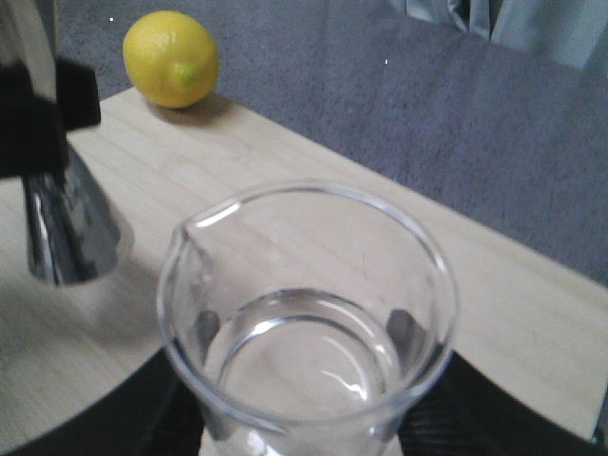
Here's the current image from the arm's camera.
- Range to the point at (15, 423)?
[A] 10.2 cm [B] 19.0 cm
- [B]
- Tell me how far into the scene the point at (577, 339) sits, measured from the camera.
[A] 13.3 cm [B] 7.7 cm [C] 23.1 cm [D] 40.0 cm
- [C]
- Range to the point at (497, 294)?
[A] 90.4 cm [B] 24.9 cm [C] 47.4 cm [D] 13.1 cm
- [B]
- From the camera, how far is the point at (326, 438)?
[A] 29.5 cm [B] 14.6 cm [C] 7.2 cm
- [C]
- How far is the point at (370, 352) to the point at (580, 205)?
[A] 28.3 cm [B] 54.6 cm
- [A]
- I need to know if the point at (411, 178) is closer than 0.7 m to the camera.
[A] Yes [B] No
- [A]
